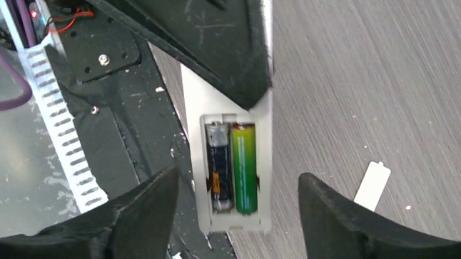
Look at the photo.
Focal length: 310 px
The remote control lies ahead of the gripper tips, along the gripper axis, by 0.3 inches.
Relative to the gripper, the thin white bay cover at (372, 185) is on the right.
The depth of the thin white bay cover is 13.0 inches.
